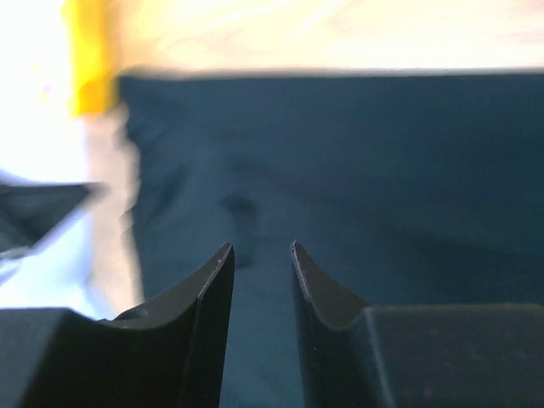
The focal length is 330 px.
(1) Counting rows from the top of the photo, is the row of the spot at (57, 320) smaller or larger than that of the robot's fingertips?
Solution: The row number is larger for the spot at (57, 320).
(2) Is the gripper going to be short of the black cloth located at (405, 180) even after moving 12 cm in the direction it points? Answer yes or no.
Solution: no
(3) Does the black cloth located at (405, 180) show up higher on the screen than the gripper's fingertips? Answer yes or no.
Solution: Yes.
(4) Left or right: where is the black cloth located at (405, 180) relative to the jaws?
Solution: It's right for the black cloth located at (405, 180).
